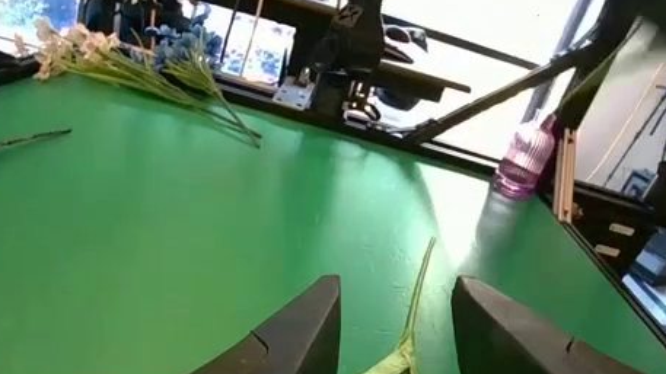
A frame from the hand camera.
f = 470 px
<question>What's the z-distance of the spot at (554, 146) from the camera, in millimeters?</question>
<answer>approx. 723 millimeters</answer>
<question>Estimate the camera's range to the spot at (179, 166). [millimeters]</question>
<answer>approx. 504 millimeters</answer>
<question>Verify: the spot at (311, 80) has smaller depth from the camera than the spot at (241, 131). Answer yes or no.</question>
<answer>no</answer>
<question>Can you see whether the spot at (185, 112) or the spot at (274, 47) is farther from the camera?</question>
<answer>the spot at (274, 47)</answer>
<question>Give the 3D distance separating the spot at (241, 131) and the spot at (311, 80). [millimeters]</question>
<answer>approx. 228 millimeters</answer>
